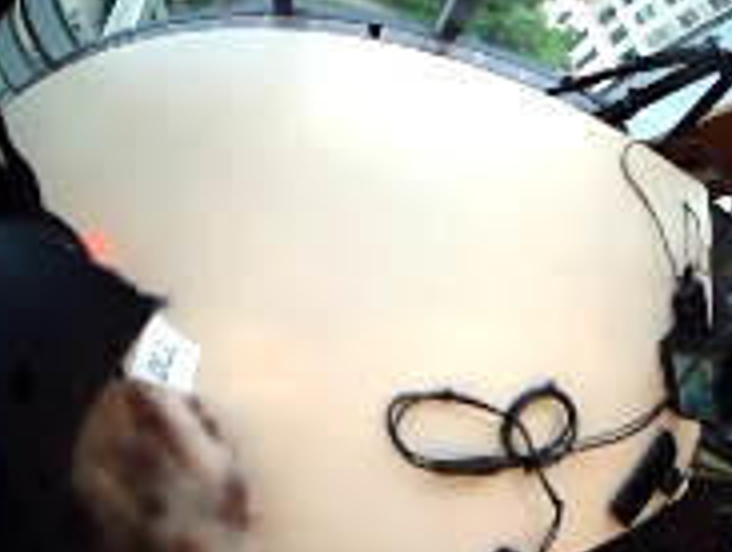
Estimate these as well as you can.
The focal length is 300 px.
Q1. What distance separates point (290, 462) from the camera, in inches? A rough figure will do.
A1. 9

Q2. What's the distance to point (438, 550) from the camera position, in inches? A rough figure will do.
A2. 9

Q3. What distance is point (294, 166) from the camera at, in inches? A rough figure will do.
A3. 9

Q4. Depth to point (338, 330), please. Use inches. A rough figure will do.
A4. 9

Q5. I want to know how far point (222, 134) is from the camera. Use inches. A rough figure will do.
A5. 9

